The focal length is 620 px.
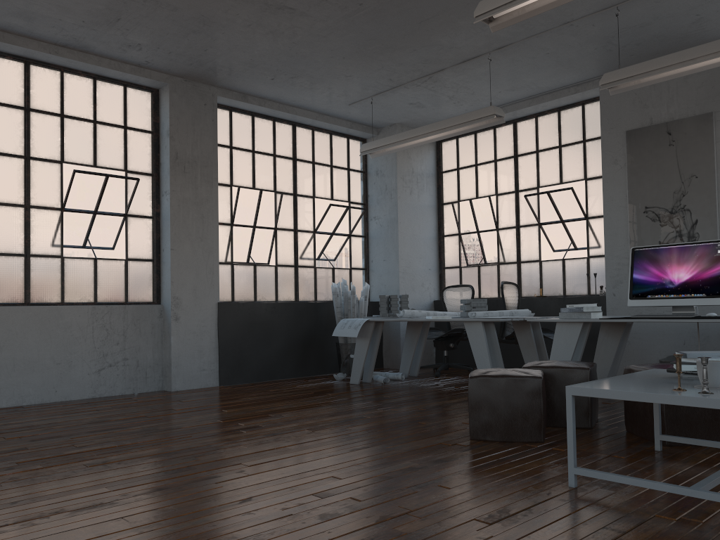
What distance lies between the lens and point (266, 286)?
748 cm

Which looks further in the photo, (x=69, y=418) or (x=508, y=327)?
(x=508, y=327)

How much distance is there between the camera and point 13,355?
552 cm

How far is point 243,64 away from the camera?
621 cm

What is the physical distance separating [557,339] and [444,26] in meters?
2.87

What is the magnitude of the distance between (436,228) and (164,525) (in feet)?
22.6

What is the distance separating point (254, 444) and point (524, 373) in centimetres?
169

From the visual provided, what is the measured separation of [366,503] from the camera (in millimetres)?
2574

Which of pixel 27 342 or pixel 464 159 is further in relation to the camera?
pixel 464 159

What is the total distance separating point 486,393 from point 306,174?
4.94 m

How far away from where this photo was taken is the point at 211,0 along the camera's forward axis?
492 centimetres

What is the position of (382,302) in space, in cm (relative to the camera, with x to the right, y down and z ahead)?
(25, 17, 691)

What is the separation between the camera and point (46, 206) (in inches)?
229

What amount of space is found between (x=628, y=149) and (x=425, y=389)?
130 inches

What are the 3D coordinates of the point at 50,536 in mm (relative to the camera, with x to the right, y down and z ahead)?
(-1131, 908, 2276)

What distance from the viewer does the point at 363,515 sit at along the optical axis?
2.44 meters

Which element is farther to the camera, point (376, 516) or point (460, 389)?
point (460, 389)

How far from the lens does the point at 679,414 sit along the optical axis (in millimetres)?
3492

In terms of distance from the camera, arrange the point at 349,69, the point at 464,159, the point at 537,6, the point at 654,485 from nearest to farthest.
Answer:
the point at 654,485
the point at 537,6
the point at 349,69
the point at 464,159

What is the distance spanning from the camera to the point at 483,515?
241 cm

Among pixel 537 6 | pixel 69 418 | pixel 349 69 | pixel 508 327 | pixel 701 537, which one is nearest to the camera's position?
pixel 701 537

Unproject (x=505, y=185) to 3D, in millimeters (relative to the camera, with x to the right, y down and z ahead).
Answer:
(1878, -1314, 8023)

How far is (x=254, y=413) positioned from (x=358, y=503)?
2.49m
